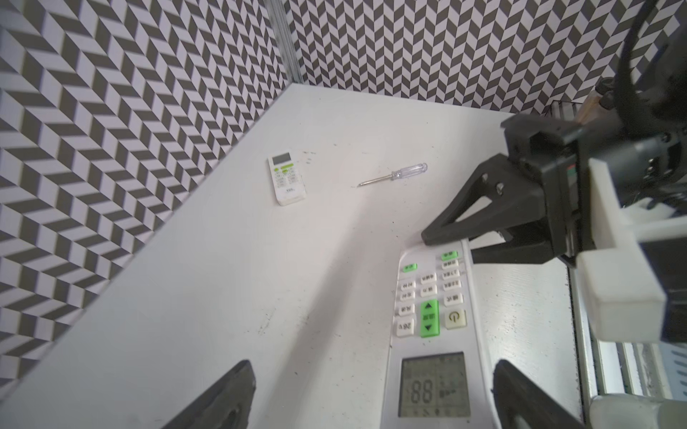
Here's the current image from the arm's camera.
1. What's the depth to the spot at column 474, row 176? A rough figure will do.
8 inches
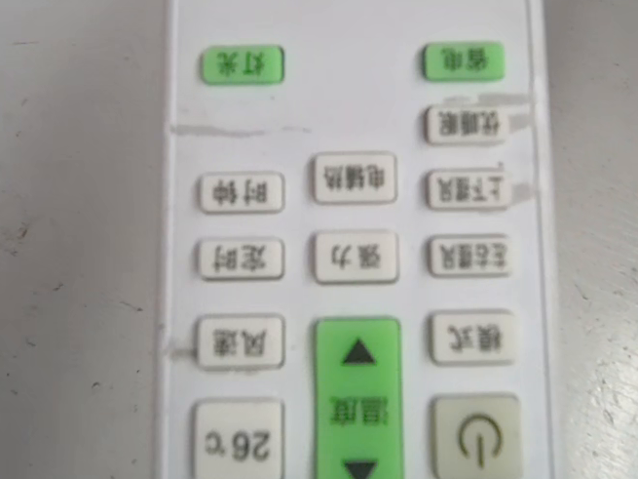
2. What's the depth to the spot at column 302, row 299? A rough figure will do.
4 inches
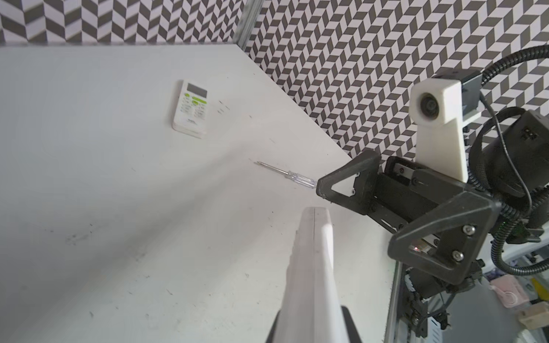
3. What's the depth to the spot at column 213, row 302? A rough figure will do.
12 inches
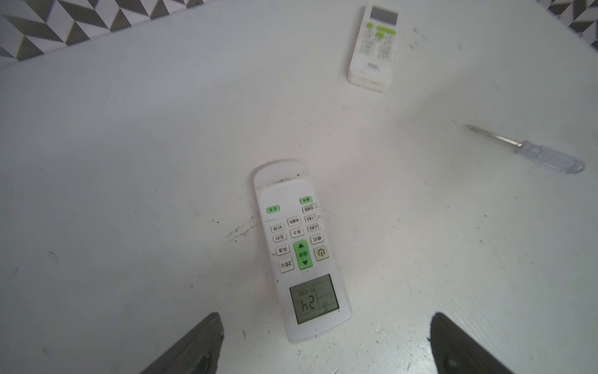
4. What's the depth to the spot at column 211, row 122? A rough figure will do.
9 inches
